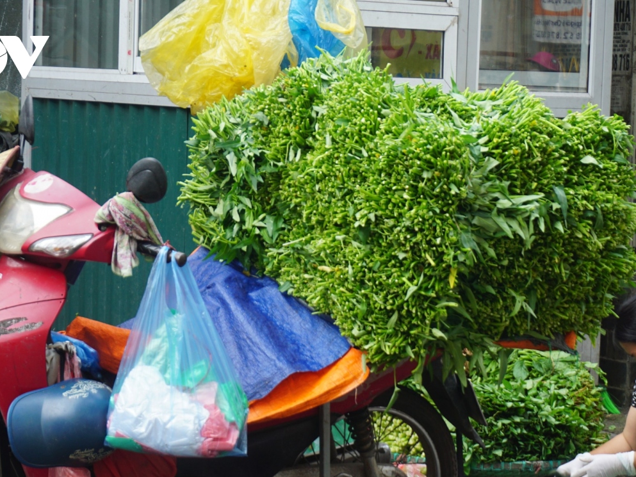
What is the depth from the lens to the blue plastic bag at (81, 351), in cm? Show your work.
Opposite edges: (51, 331), (100, 377)
True size parallel to the image plane: about 20.4 cm
Apparent size = sqrt((100 - 51)^2 + (377 - 331)^2) = 67 px
Focal length: about 1070 px
Depth = focal length * true size / apparent size = 1070 * 20.4 / 67 = 325.8 cm
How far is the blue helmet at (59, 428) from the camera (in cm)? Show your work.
Opposite edges: (6, 423), (106, 423)
True size parallel to the image plane: about 27.1 cm
Apparent size = 106 - 6 = 100 px
Depth = focal length * true size / apparent size = 1070 * 27.1 / 100 = 290.0 cm
